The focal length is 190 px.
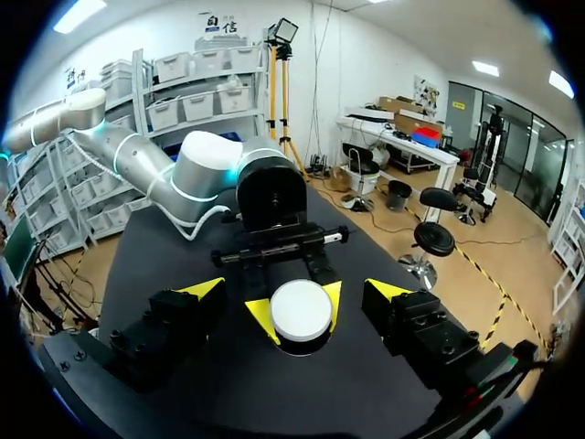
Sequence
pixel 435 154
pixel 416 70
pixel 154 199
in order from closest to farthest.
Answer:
pixel 154 199, pixel 435 154, pixel 416 70

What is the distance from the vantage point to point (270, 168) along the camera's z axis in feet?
0.540

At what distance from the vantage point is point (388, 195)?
74.05 inches

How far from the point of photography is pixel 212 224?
49.7cm

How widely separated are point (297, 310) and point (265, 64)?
1.865 m

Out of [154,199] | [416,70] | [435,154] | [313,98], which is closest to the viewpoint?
[154,199]

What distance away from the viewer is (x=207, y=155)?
27.3cm

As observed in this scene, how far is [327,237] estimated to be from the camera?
0.665 feet

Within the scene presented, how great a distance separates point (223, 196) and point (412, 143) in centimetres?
174.4

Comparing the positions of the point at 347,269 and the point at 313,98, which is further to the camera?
the point at 313,98

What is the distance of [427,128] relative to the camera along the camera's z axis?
1.499m

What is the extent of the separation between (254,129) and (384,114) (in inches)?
59.22

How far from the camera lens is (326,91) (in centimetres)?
214.5

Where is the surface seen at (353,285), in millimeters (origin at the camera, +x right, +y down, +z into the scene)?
(108, 136, 339)

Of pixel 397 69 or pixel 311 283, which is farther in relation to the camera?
pixel 397 69

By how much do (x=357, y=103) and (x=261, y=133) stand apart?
5.230 feet

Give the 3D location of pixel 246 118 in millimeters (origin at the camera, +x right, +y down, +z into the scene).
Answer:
(-562, -1076, 1916)

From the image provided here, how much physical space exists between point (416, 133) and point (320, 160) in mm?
1421

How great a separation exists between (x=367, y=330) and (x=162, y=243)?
0.520 m

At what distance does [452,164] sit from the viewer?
122.7 centimetres

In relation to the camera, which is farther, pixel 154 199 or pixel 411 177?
pixel 411 177

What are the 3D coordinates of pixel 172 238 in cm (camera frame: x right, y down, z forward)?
(-34.0, 6.4, 44.6)

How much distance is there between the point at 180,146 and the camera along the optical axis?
1.615 metres
